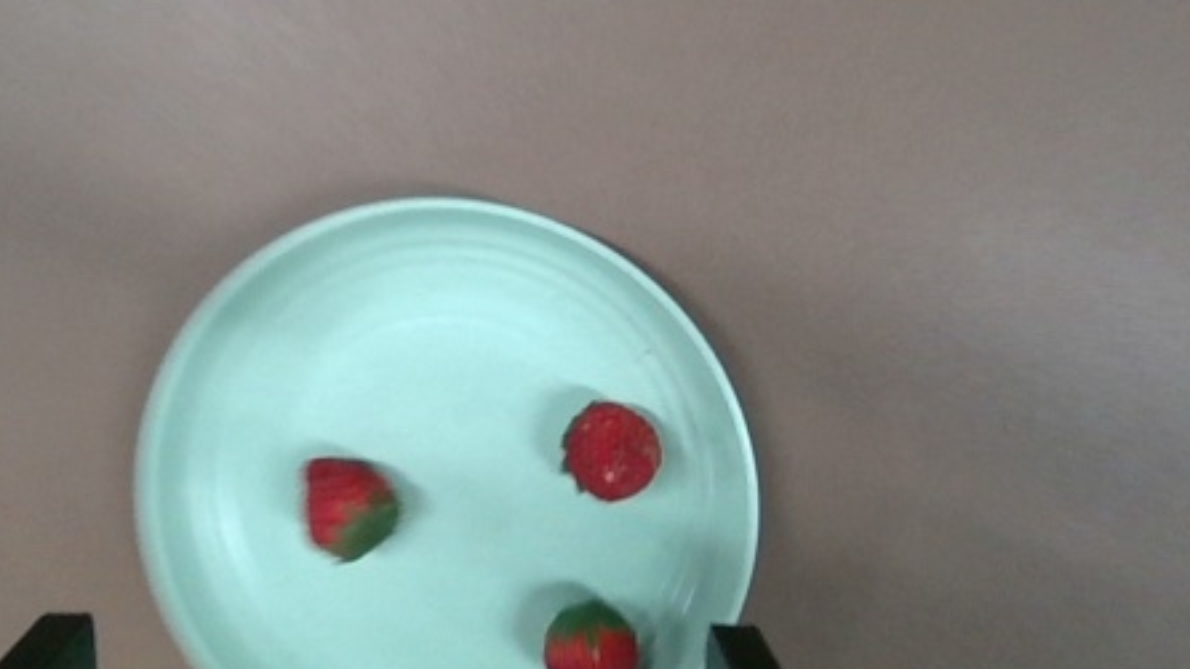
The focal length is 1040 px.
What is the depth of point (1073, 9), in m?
0.317
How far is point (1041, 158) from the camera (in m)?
0.323
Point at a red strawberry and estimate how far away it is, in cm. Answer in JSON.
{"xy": [593, 659], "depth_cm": 33.2}
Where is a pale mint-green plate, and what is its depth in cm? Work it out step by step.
Position in the image: (425, 339)
Opposite edges: (137, 501), (756, 501)
Apparent size = 756 - 137 = 619 px
Physical size: about 19.9 cm
Distance from the camera = focal length * physical size / apparent size = 1040 * 19.9 / 619 = 33.4 cm
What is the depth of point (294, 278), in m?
0.339
